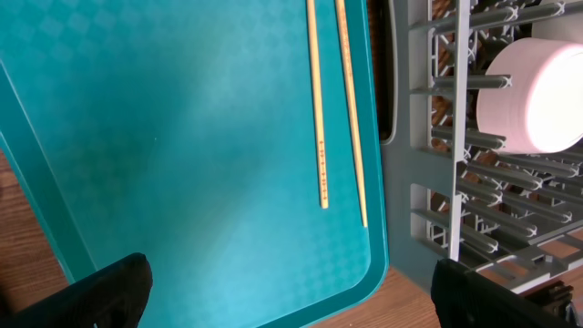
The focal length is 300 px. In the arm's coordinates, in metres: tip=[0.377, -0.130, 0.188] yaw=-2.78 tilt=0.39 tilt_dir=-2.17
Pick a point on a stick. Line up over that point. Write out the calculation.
Stick: pixel (314, 53)
Where the gripper would land: (224, 154)
Gap right in the image: about 0.084 m
Gap up in the image: about 0.092 m
Image right, in the arm's axes = (cos(yaw), sin(yaw)) = (cos(-2.78), sin(-2.78)) = (-0.935, -0.354)
Image up, in the arm's axes = (-sin(yaw), cos(yaw)) = (0.354, -0.935)
Move = gap right * image right + gap up * image up = 0.084 * (-0.935, -0.354) + 0.092 * (0.354, -0.935) = (-0.046, -0.116) m
Goal = tip + move = (0.377, -0.130) + (-0.046, -0.116) = (0.331, -0.246) m
Distance to move = sqrt((-0.046)^2 + (-0.116)^2) = 0.125 m
Lined up already (within 0.02 m)? 0.125 >= 0.02, so no
